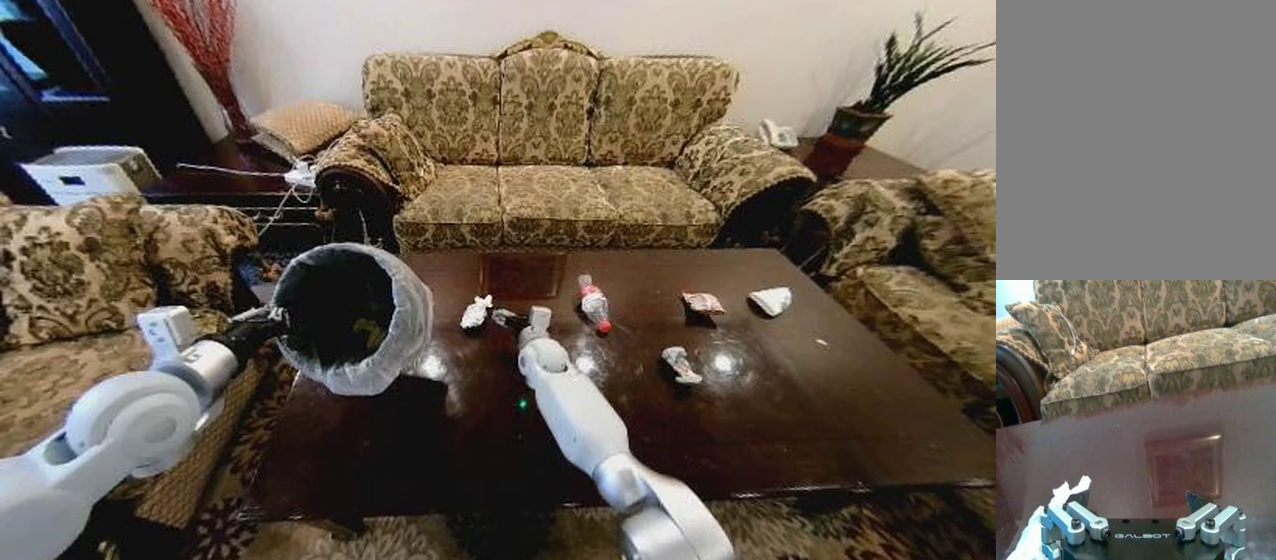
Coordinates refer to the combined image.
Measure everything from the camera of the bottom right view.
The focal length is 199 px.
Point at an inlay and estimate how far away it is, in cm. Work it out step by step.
Position in the image: (1185, 461)
Endpoints: (1149, 474), (1221, 467)
Apparent size = sqrt((1221 - 1149)**2 + (474 - 467)**2) = 72 px
Physical size ~ 10.8 cm
Depth = focal length * physical size / apparent size = 199 * 10.8 / 72 = 29.9 cm
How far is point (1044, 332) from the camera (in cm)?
103.5
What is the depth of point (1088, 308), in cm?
134.9
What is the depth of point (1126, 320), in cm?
135.0
